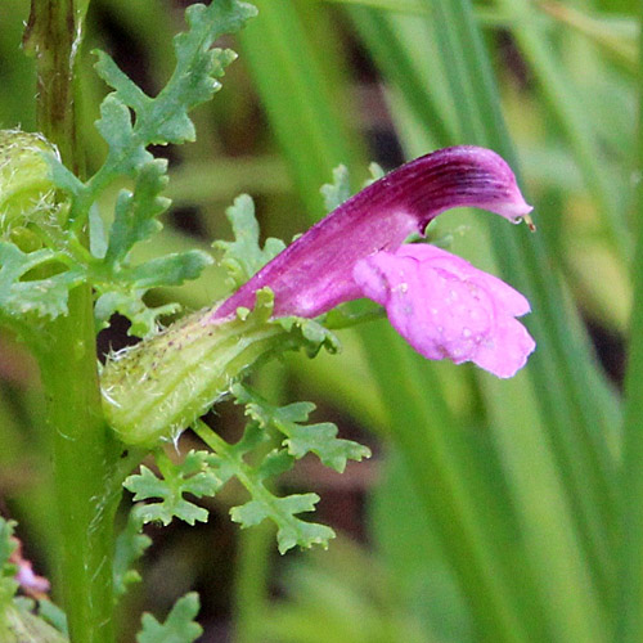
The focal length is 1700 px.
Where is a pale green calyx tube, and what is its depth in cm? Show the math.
Position in the image: (196, 368)
Opposite edges: (106, 412), (311, 322)
Size in the image = √((311 − 106)² + (412 − 322)²) = 224 px
True size ≈ 1.0 cm
Depth = focal length × true size ÷ size in the image = 1700 × 1.0 ÷ 224 = 7.6 cm
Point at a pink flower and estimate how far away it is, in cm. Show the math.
Position in the image: (412, 269)
Opposite edges: (229, 297), (527, 302)
Size in the image = √((527 − 229)² + (302 − 297)²) = 298 px
True size ≈ 1.4 cm
Depth = focal length × true size ÷ size in the image = 1700 × 1.4 ÷ 298 = 8.0 cm
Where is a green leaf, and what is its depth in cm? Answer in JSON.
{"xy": [260, 490], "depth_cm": 7.6}
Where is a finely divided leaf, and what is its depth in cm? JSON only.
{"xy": [301, 432], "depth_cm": 7.6}
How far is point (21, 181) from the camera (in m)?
0.071
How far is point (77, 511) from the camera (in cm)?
7.6
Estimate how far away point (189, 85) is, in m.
0.072
